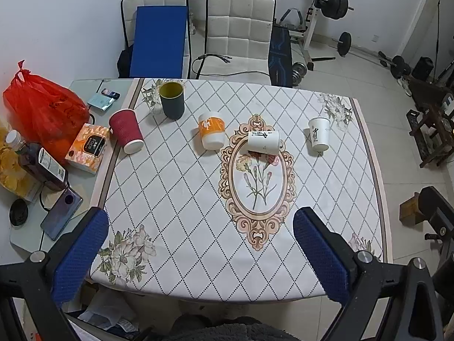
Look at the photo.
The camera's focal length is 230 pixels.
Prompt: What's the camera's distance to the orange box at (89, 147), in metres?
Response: It's about 0.594 metres away.

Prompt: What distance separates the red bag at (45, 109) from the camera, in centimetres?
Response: 53.9 centimetres, roughly.

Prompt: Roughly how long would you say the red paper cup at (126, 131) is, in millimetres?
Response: Approximately 129 millimetres.

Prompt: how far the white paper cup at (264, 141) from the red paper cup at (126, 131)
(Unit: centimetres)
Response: About 37.9 centimetres.

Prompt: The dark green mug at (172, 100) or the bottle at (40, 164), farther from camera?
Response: The dark green mug sits farther back.

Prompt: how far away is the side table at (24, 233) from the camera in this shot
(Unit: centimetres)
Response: Estimated at 48.7 centimetres.

